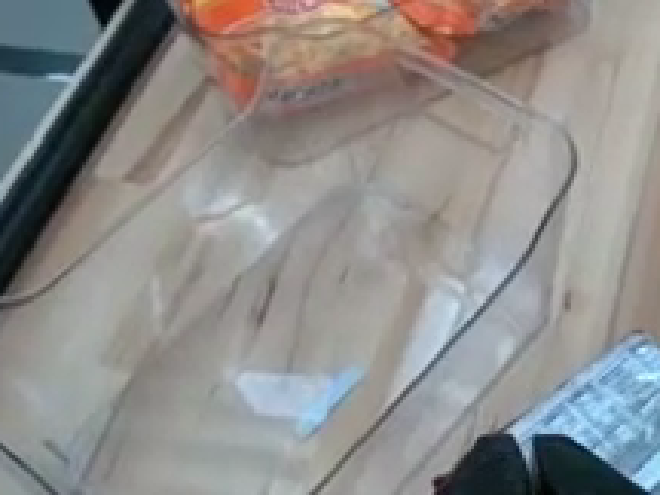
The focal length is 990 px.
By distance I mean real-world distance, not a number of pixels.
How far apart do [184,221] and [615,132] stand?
0.263 m

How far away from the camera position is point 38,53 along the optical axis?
2.403 meters

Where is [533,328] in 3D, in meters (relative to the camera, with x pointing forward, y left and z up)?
(0.511, -0.108, -0.043)

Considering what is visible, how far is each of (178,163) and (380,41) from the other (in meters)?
0.148

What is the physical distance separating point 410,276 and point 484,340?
60 mm

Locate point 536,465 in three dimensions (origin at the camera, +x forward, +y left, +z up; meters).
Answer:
(0.094, -0.020, -0.021)

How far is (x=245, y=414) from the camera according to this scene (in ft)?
1.683

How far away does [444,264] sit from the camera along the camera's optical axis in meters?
0.548

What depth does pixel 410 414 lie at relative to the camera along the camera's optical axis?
494mm

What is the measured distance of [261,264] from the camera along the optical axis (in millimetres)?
573

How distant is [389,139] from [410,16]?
7.4 cm

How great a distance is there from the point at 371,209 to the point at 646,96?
0.185 metres

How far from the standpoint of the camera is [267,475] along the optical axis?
488 millimetres

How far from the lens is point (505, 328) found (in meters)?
0.514

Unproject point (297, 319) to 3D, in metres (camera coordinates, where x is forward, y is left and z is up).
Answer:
(0.543, 0.016, -0.040)

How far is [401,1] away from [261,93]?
0.345 ft

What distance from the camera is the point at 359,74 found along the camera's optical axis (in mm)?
602

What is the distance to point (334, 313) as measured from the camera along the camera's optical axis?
0.542m
